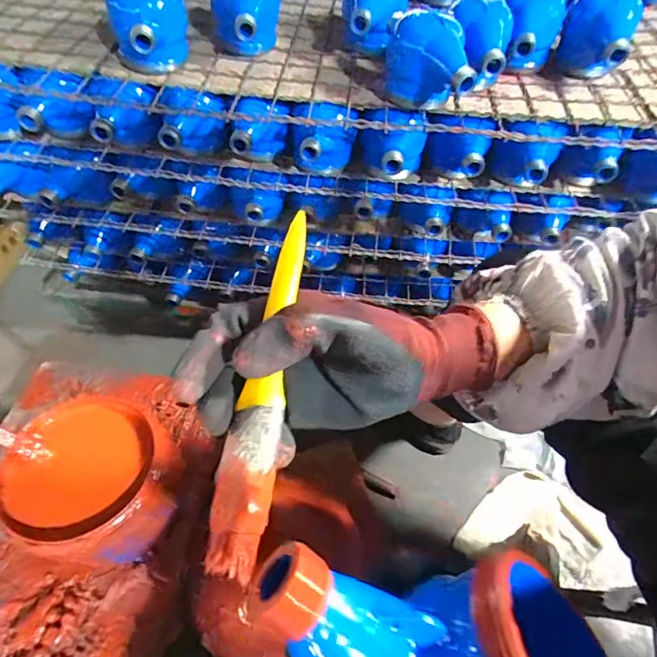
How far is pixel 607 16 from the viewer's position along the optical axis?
53.9 centimetres

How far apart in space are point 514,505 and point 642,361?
47.1 cm

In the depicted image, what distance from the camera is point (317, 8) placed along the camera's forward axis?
0.716m

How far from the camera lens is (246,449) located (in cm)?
19.3

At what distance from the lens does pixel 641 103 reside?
1.763 feet

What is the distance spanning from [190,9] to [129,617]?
2.515 feet

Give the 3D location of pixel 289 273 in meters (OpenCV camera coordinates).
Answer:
(-0.021, -0.029, 0.244)

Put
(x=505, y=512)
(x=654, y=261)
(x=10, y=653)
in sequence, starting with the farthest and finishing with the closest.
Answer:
(x=505, y=512) → (x=10, y=653) → (x=654, y=261)

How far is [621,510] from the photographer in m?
0.364

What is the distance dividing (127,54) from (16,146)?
7.99 inches

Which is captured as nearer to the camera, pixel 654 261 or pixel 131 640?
pixel 654 261

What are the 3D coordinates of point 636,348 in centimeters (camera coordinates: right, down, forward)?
(20.2, 1.3, 29.7)

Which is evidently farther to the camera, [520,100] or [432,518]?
[432,518]

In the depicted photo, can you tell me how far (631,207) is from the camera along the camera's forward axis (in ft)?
1.944

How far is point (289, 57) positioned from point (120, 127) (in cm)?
23.7

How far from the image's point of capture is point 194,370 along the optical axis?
20.6 cm

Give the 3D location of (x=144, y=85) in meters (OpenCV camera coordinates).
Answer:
(-0.225, -0.297, 0.555)

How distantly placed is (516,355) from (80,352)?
80.4cm

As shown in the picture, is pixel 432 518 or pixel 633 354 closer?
pixel 633 354

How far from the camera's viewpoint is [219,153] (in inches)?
23.32

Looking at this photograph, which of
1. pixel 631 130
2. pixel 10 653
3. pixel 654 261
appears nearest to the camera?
pixel 654 261

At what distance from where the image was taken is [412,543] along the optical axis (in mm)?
669

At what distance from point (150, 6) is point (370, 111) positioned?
26.4cm
